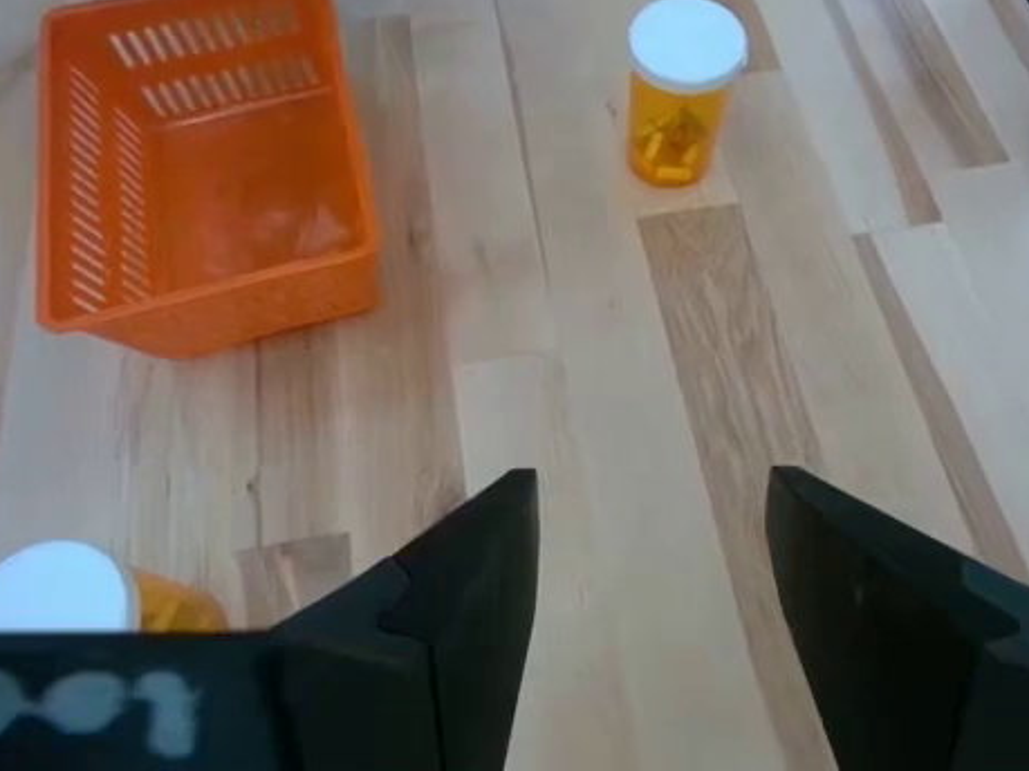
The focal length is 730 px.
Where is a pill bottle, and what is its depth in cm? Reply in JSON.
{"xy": [687, 32], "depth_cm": 27.4}
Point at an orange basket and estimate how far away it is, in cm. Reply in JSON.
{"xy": [209, 236], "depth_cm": 31.2}
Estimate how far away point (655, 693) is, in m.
0.242
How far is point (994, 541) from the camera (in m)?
0.263
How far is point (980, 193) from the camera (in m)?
0.326
